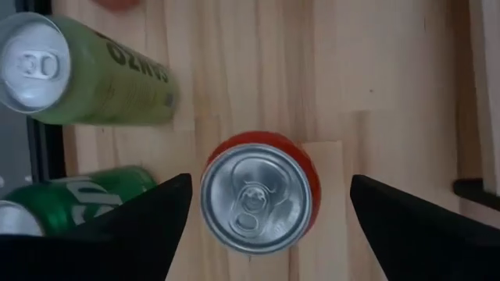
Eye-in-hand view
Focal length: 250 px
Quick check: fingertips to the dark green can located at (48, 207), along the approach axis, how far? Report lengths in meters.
0.027

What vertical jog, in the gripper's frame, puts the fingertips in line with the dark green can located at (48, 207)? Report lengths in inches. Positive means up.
-1.2

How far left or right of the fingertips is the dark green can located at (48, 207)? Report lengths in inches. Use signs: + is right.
-5.1

